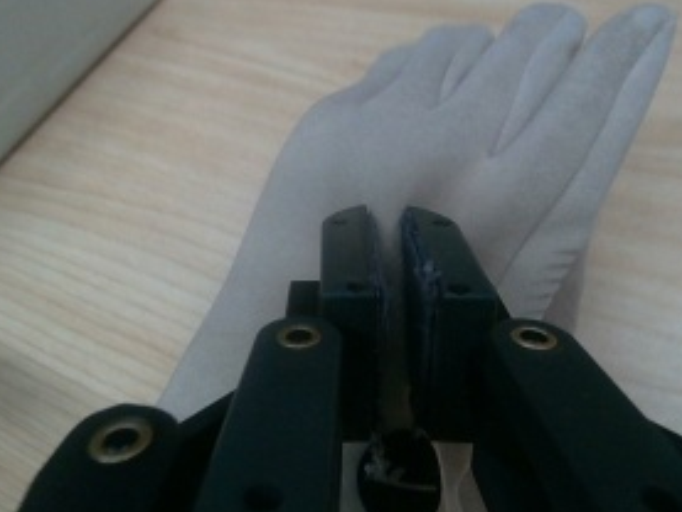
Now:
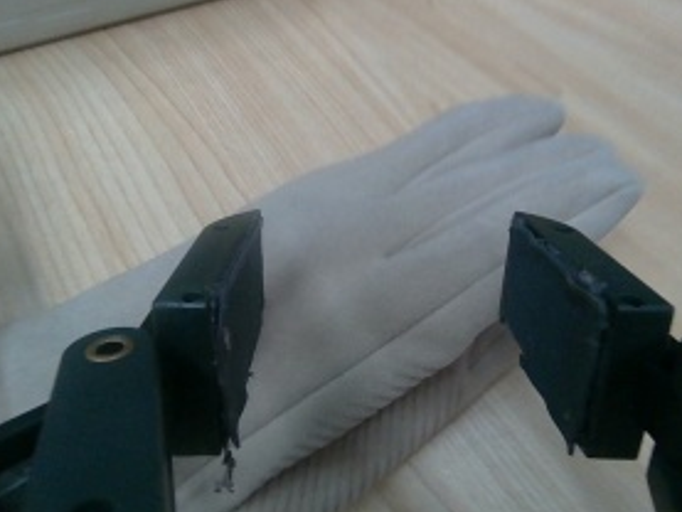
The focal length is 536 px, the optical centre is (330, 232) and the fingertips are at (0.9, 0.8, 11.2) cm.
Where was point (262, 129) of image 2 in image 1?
[226, 173]
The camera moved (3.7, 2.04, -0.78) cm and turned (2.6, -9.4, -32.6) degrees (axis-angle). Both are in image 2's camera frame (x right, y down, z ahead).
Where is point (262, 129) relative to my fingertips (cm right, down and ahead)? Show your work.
Match in image 1: (226, 173)
Lens distortion: small
Corrected for the turn = (226, 173) rotated by (-2.6, 9.4, 32.6) degrees = (351, 175)
Parallax in x = 351 - 262 = 89 px
Pixels from centre = 351 - 330 = 21 px
Depth = (focal length × move right - pixels from centre × move ahead) / parallax = (536 × 3.7 - 21 × (-0.78)) / 89 = (1983.2 - (-16.38)) / 89 = 1999.58 / 89 = 22.5 cm
Right of the camera = (x - centre x) × depth / focal length = (262 - 330) × 22.5 / 536 = -2.9 cm
Down from the camera = (y - centre y) × depth / focal length = (129 - 232) × 22.5 / 536 = -4.3 cm
From the fingertips = (right, down, depth) - fingertips = (-2.9, -4.3, 22.5) - (0.9, 0.8, 11.2) = (-3.8, -5.1, 11.3) cm
Would closing now pinch that exact spot? no
